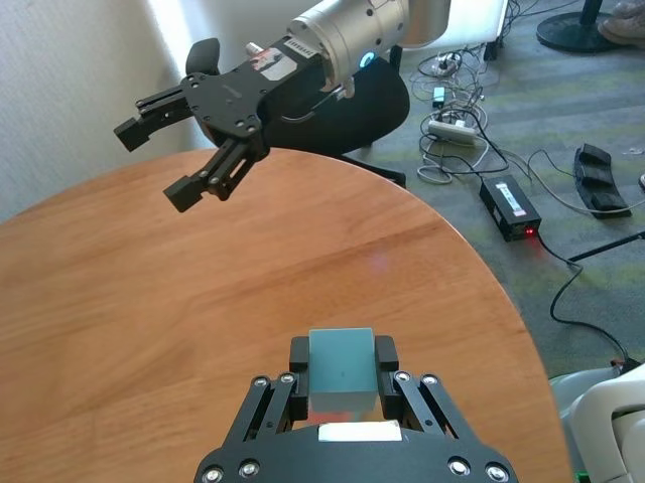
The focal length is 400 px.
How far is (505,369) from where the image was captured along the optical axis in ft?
0.855

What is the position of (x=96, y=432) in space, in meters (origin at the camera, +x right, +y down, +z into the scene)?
(-0.155, 0.130, 0.273)

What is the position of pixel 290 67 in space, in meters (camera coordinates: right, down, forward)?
(-0.019, -0.125, 0.277)

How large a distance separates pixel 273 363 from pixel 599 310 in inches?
43.97

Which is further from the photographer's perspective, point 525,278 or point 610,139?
point 610,139

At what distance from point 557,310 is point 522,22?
1941 millimetres

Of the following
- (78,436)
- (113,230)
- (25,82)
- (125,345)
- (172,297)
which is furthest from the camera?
(25,82)

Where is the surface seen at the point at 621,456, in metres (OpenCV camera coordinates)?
(0.453, 0.315, 0.587)

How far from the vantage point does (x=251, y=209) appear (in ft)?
1.318

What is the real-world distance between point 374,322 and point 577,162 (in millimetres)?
1475

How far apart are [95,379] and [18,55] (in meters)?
0.576

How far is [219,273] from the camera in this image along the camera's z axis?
353mm

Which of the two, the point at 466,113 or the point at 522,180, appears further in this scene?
the point at 466,113

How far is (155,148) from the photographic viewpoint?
1.013 m

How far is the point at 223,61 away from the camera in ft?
4.082

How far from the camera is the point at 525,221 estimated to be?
47.87 inches

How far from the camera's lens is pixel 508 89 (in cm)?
183.4

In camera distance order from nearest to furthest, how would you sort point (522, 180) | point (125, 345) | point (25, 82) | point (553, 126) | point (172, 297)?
point (125, 345) → point (172, 297) → point (25, 82) → point (522, 180) → point (553, 126)

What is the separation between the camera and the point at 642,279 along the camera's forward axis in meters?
1.109

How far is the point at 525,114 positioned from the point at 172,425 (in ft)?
6.119

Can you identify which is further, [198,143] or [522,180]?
[522,180]

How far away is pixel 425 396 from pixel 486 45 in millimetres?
2346

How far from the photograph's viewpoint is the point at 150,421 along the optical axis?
27.3cm
